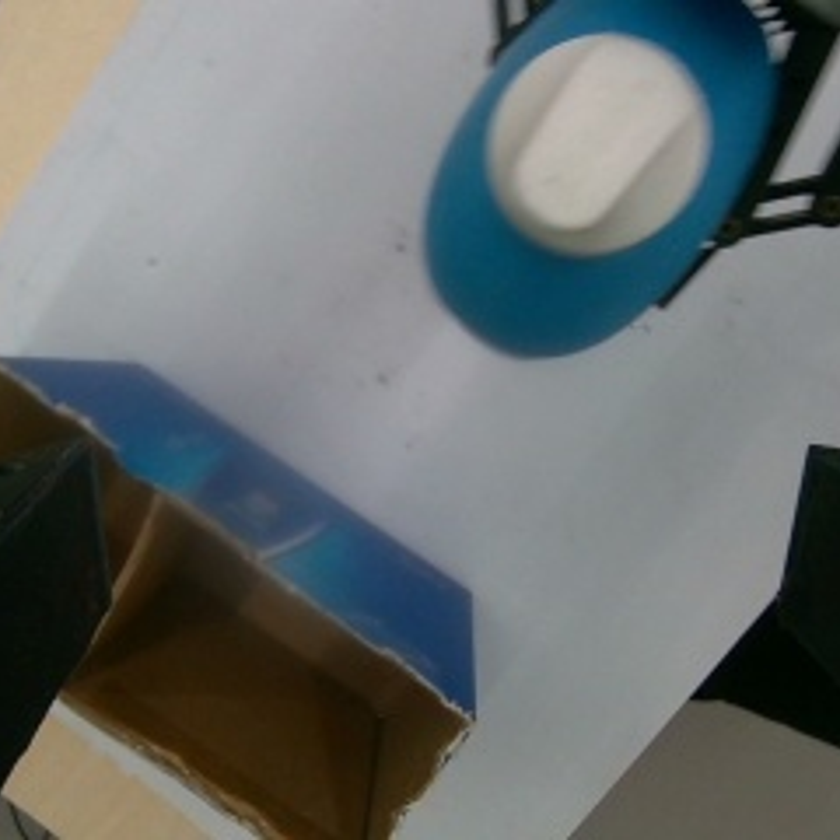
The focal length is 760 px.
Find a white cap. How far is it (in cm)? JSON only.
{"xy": [596, 131], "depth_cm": 11.0}
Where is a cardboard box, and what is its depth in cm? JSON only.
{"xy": [274, 670], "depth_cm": 43.5}
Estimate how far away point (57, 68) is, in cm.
46.5
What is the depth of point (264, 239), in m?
0.453
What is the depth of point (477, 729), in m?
0.462
